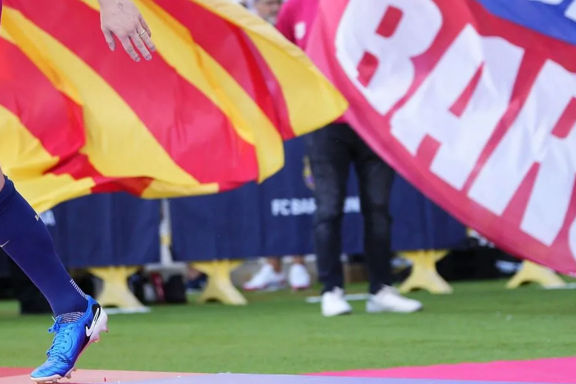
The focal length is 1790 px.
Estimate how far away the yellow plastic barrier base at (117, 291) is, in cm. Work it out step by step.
Opposite edges: (88, 268), (138, 268)
Actual size ≈ 32.3 cm
Size in pixels = 138 − 88 = 50 px
Distance = focal length × actual size / size in pixels = 1790 × 32.3 / 50 = 1156.3 cm
